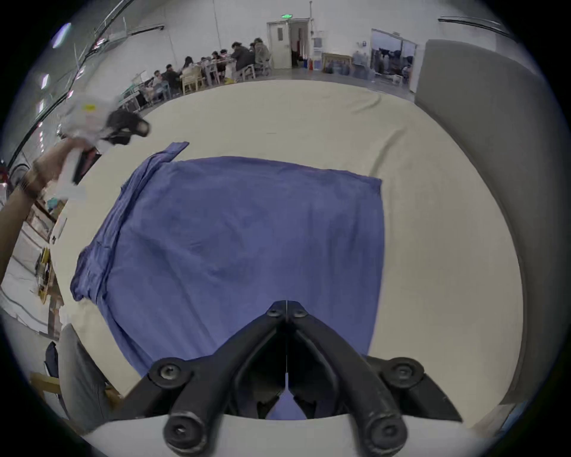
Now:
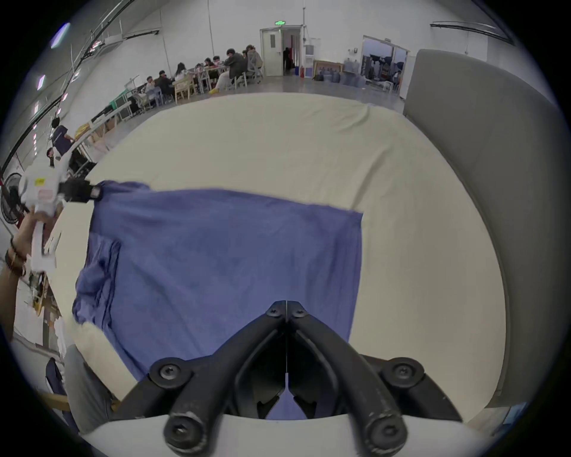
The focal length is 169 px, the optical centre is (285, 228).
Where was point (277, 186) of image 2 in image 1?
[291, 155]
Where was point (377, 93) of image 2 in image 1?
[387, 86]
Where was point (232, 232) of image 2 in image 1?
[244, 196]
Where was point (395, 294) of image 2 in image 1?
[421, 264]
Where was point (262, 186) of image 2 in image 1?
[276, 154]
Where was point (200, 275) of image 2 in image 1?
[207, 239]
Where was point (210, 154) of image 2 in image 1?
[221, 130]
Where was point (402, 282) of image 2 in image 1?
[427, 252]
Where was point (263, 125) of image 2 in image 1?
[275, 105]
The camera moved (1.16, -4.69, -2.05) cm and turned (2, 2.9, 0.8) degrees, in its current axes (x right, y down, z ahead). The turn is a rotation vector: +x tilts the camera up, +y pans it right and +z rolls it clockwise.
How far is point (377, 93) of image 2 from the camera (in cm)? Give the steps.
In image 1: (387, 86)
Lens distortion: too large to triangulate
Depth: about 372.7 cm
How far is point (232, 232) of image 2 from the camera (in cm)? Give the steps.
In image 1: (244, 196)
Lens distortion: small
Corrected for the turn = (244, 196) rotated by (-2, -2.9, -0.8) degrees = (235, 202)
Shift in y = 202 - 232 = -30 px
Pixels from centre = 202 - 228 = -26 px
Depth = (focal length * move down - pixels from centre * move ahead) / shift = (169 * (-4.69) - (-26) * (-2.05)) / (-30) = (-792.61 - 53.3) / (-30) = -845.91 / (-30) = 28.2 cm
